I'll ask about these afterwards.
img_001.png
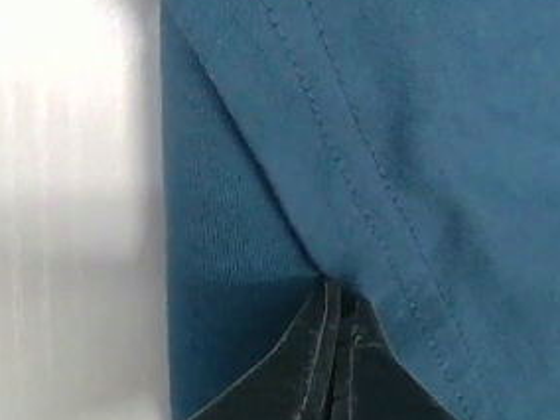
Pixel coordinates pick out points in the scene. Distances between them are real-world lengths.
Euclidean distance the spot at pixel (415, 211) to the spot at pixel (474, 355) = 3.6 centimetres
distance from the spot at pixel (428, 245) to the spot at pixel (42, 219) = 6.9 centimetres
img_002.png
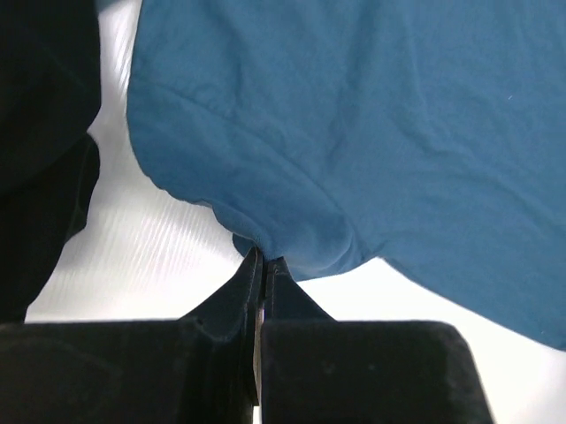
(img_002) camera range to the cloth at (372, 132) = 27.7 centimetres
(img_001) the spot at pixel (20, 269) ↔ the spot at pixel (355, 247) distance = 5.6 centimetres
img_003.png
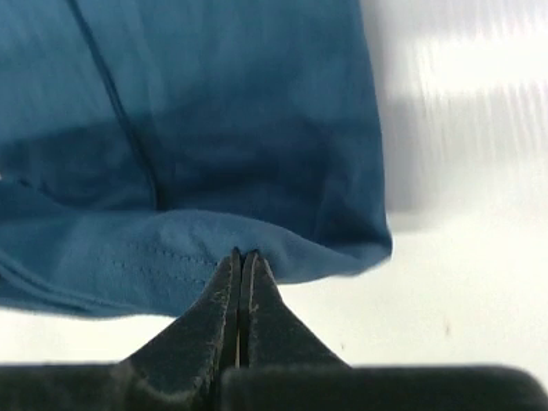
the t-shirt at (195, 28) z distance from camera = 22.5 centimetres
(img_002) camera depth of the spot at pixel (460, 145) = 30.8 centimetres
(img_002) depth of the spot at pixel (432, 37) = 27.7 centimetres
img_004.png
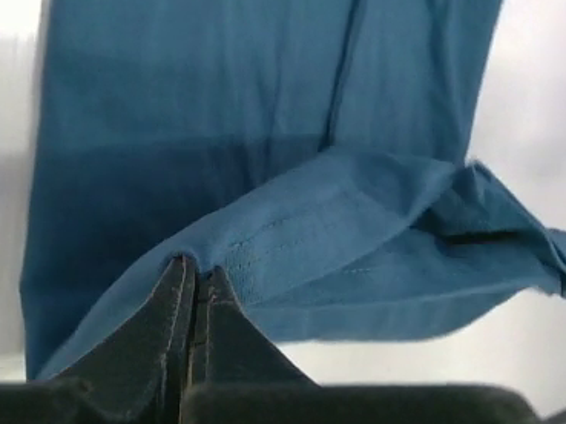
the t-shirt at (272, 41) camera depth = 25.3 centimetres
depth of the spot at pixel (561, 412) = 64.2 centimetres
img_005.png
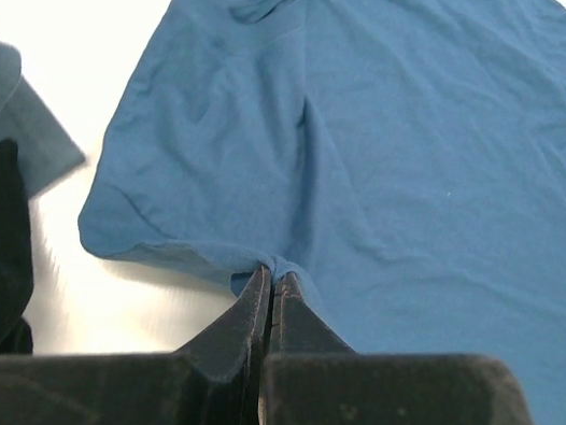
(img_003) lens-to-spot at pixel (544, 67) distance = 19.1 centimetres
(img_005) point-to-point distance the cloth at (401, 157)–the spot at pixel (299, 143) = 9.9 centimetres
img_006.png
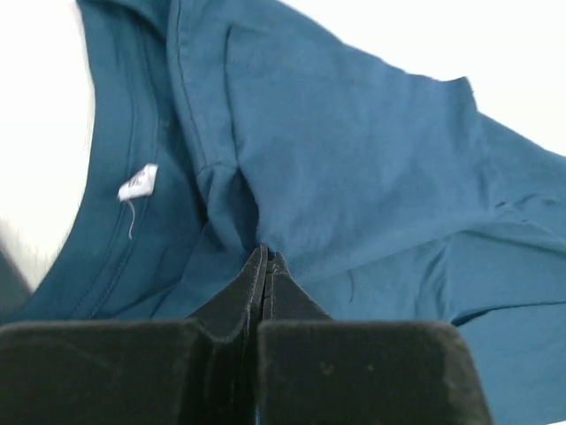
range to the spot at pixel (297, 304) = 8.9 centimetres
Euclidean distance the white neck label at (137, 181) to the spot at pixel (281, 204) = 6.9 centimetres
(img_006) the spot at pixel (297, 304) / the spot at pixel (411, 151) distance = 16.8 centimetres
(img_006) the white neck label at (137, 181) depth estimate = 16.4 centimetres
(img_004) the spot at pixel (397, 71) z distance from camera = 30.9 centimetres
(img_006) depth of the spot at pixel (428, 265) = 24.8 centimetres
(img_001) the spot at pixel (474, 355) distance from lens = 15.6 centimetres
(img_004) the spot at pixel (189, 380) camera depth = 8.1 centimetres
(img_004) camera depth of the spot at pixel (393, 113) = 31.7 centimetres
